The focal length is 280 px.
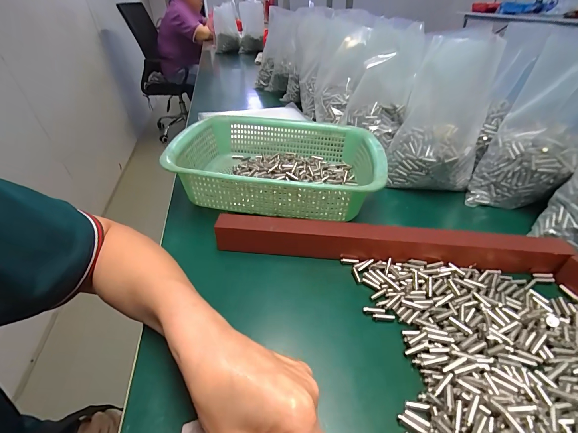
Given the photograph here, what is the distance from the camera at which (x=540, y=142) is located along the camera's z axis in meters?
0.384

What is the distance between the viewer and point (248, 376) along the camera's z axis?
168 millimetres

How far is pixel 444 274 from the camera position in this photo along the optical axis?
31.5 centimetres

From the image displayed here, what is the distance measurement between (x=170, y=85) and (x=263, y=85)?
168.4cm

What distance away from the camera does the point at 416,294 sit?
29.8 centimetres

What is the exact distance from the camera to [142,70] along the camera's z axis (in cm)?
192.8

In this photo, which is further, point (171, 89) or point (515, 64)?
point (171, 89)

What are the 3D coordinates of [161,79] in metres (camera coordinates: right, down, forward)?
(-1.009, -1.078, 2.224)

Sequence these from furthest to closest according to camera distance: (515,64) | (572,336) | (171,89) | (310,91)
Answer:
1. (171,89)
2. (310,91)
3. (515,64)
4. (572,336)

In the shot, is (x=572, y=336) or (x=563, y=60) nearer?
(x=572, y=336)

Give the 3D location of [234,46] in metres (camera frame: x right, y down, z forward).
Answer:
(-0.276, -0.859, 1.426)

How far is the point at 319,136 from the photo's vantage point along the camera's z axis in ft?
1.652

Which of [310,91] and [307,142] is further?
[310,91]

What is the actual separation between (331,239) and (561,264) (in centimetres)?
24.9

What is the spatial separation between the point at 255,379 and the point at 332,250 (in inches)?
7.47

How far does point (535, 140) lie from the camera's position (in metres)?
0.386

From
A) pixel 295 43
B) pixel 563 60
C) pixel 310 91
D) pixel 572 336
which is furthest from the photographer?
pixel 295 43

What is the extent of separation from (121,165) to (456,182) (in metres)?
2.038

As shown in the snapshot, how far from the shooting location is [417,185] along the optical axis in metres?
0.455

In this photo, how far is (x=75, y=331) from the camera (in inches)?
16.84

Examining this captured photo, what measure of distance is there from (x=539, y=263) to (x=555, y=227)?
0.070 meters

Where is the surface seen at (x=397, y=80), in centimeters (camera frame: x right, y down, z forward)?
(17.9, -22.5, 46.6)

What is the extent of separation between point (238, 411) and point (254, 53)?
1.632 metres
